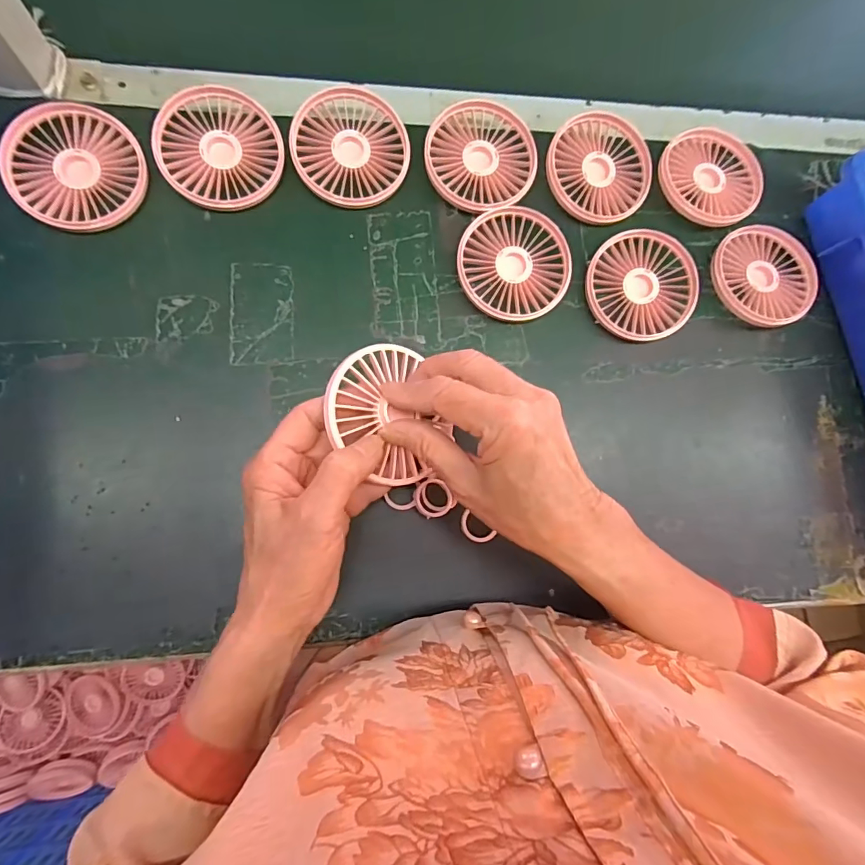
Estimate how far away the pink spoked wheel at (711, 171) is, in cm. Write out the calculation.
Edge pixels: (658, 178), (764, 179)
Real size ≈ 8.9 cm
Apparent size = √((764 − 658)² + (179 − 178)²) = 106 px
Focal length ≈ 480 px
Distance from the camera = focal length × real size ÷ apparent size = 480 × 8.9 ÷ 106 = 40.3 cm
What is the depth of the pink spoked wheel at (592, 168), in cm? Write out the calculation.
Edge pixels: (599, 110), (599, 225)
Real size ≈ 9.4 cm
Apparent size = 225 − 110 = 115 px
Distance from the camera = focal length × real size ÷ apparent size = 480 × 9.4 ÷ 115 = 39.2 cm
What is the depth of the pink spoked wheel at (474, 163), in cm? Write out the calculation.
Edge pixels: (477, 99), (477, 214)
Real size ≈ 9.1 cm
Apparent size = 214 − 99 = 115 px
Distance from the camera = focal length × real size ÷ apparent size = 480 × 9.1 ÷ 115 = 38.0 cm
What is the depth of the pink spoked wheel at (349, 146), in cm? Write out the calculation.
Edge pixels: (349, 84), (349, 208)
Real size ≈ 9.5 cm
Apparent size = 208 − 84 = 124 px
Distance from the camera = focal length × real size ÷ apparent size = 480 × 9.5 ÷ 124 = 36.8 cm
